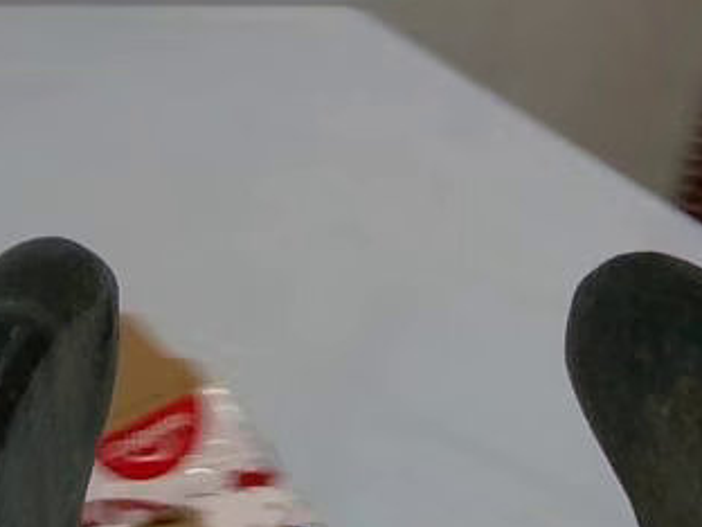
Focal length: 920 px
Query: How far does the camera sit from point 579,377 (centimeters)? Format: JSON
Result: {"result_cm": 10.7}
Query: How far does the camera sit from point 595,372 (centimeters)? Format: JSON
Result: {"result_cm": 10.2}
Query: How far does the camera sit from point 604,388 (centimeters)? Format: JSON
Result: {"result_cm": 10.0}
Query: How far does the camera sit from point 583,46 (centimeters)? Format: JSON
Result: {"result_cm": 91.5}
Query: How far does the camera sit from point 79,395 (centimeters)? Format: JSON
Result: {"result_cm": 8.7}
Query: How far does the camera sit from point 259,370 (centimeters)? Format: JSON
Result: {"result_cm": 30.4}
